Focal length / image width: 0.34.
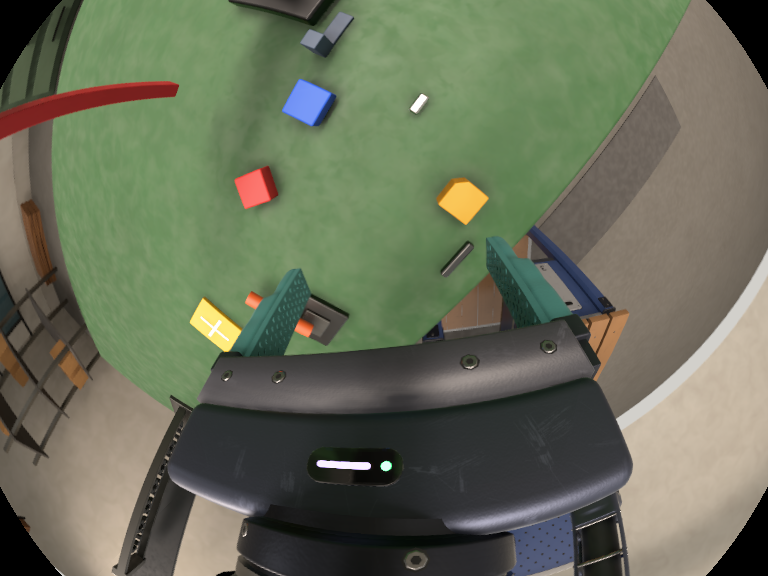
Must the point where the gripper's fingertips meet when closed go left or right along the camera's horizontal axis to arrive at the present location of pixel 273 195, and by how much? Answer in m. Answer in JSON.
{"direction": "left", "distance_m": 0.165}

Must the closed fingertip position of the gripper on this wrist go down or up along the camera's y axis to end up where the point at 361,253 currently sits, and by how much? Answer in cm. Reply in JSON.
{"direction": "up", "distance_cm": 4.2}

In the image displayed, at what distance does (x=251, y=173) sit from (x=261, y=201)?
0.145 feet

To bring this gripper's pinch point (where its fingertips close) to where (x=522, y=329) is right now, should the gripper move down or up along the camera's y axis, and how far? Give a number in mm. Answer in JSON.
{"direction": "down", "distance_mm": 24}

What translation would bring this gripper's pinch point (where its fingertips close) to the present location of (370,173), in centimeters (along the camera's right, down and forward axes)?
(-2.4, -14.4, 18.1)

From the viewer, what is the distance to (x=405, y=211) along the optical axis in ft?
1.187

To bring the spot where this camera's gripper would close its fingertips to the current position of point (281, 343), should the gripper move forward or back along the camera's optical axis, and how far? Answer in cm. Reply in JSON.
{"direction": "back", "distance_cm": 3.2}

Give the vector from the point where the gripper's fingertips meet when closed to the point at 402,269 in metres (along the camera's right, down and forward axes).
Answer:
(0.025, -0.017, 0.266)

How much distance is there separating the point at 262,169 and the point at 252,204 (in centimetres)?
5.5

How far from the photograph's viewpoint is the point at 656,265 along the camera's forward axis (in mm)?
1188

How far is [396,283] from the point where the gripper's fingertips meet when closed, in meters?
0.282

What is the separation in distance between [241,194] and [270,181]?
0.158 ft

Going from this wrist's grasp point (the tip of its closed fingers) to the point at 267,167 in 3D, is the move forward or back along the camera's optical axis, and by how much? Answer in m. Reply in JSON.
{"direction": "forward", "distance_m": 0.171}

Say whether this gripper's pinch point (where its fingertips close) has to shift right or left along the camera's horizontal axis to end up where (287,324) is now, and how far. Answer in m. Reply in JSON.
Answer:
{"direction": "left", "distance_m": 0.056}

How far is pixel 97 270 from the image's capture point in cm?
48.1

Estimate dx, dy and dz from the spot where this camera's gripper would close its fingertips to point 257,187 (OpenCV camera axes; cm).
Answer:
(-18.4, -12.9, 16.8)

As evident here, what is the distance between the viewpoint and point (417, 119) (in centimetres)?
28.5

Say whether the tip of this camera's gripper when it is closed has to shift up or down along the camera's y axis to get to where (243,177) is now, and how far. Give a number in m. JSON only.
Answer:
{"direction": "up", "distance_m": 0.145}

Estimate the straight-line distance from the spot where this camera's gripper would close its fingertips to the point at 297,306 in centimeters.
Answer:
6.0

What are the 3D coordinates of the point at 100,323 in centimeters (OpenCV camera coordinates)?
(-127.8, 16.0, 66.1)
